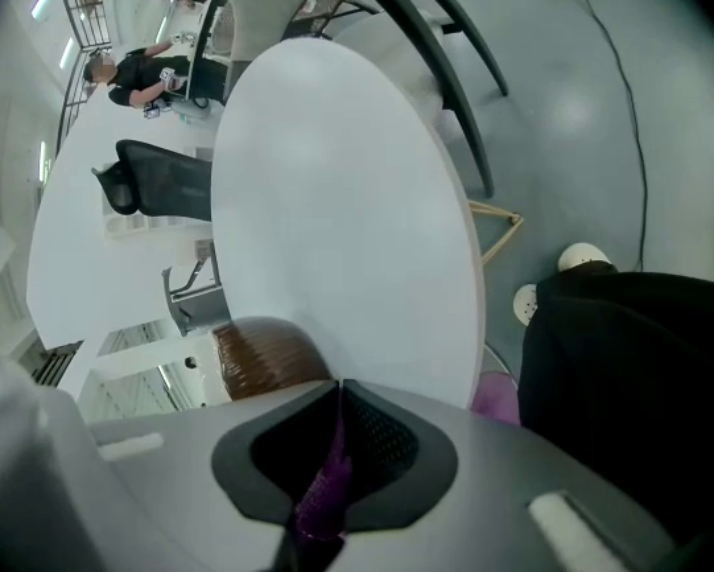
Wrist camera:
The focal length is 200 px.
- From this vantage point, how far off is point (165, 287), in meters? Leave out the unit.
= 1.44
- Distance of point (165, 382) from the lens, in meters? Leave out the unit.
= 2.89
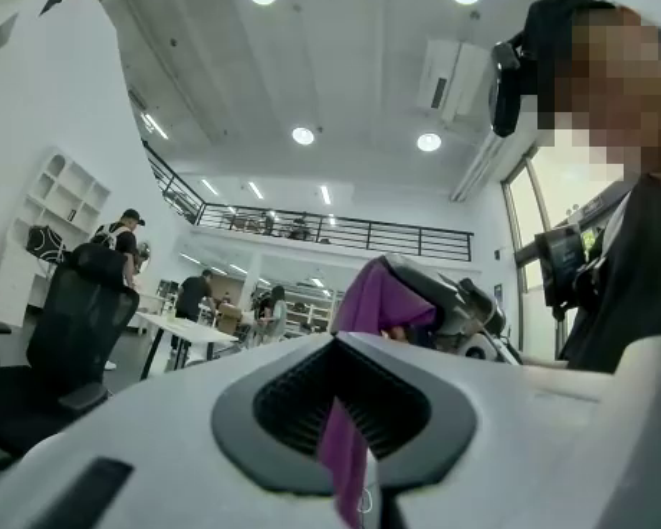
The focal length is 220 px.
- From this vantage point, how far off is point (245, 115), in meters? Leave out the unit.
= 4.55
- Distance of point (151, 200) from the lens, in meters? Leave out the unit.
= 3.02
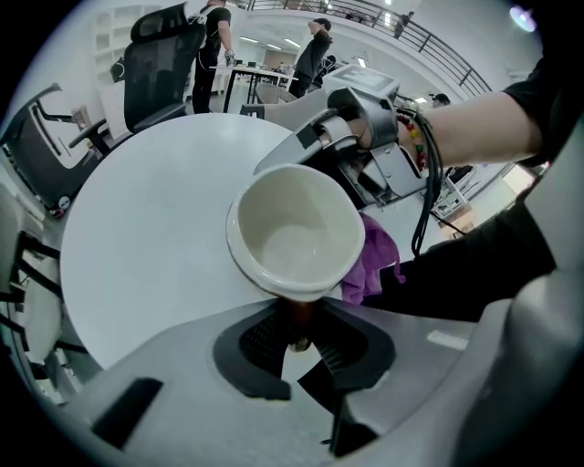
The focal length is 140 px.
- From this vantage point, how far off is point (407, 160), in meters? Leave out the unit.
= 0.11
- Distance of point (317, 119) from the lens, in meters? Leave out the unit.
= 0.11
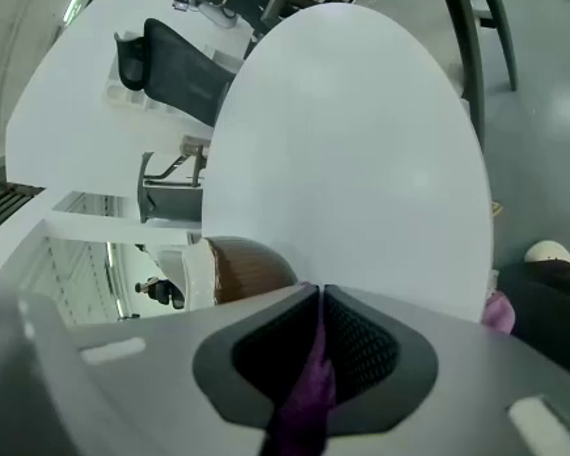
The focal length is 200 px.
- From this vantage point, how far off is point (241, 53), in meters? Leave out the unit.
= 2.37
- Distance of point (146, 215) from the lens, in meters? Leave out the unit.
= 1.88
